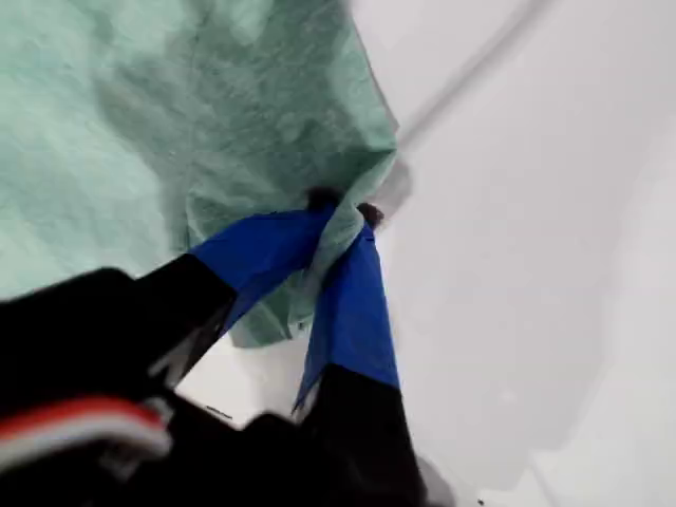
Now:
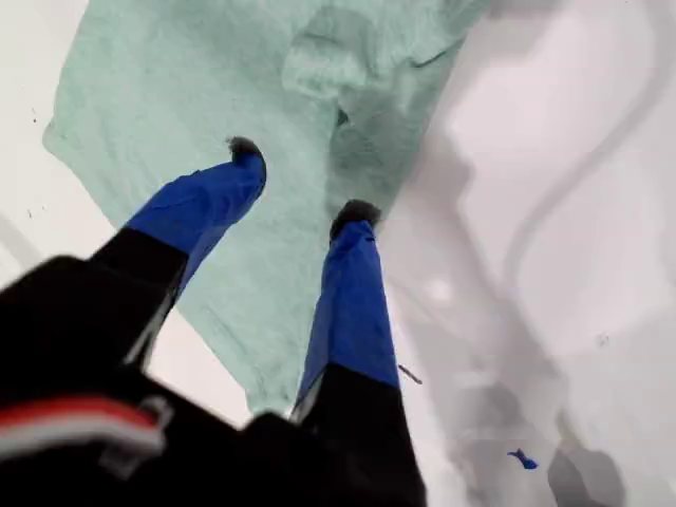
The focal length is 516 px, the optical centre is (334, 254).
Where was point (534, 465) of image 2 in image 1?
hidden
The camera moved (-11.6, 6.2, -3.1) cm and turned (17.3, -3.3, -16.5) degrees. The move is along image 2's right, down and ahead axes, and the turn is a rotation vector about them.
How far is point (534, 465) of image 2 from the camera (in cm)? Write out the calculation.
In image 1: hidden, so can't triangulate
Depth by eye ≈ 24.9 cm
